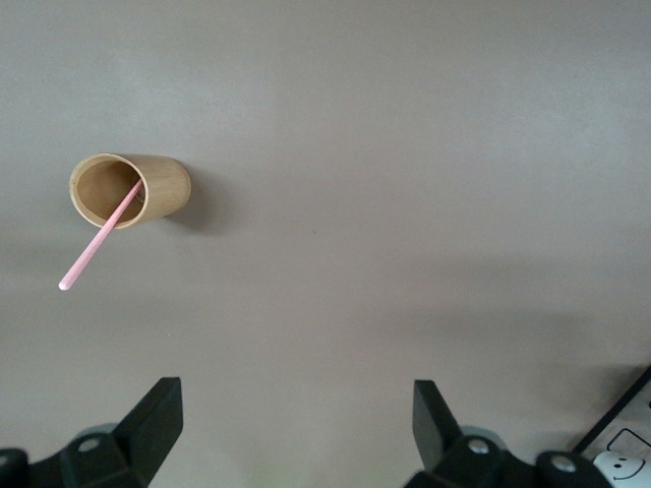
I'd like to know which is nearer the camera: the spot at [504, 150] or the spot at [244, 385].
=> The spot at [504, 150]
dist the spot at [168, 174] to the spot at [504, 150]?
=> 42.4 cm
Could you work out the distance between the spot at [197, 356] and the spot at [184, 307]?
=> 7.8 cm
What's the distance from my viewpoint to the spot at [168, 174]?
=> 47.1 cm
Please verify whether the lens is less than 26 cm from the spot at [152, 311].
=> No
